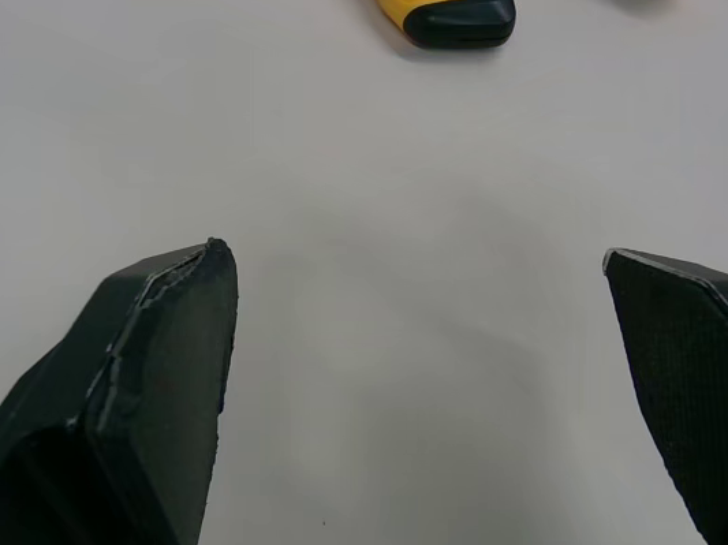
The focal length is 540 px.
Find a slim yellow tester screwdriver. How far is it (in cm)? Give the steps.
Pixel: (443, 8)
Opposite edges: (383, 9), (514, 9)
Apparent span = 514 - 383 = 131 px
Actual span ≈ 4.2 cm
Depth = focal length · actual span / apparent span = 540 · 4.2 / 131 = 17.3 cm
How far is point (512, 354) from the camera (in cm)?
11.8
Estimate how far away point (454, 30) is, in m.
0.168
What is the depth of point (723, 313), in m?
0.065
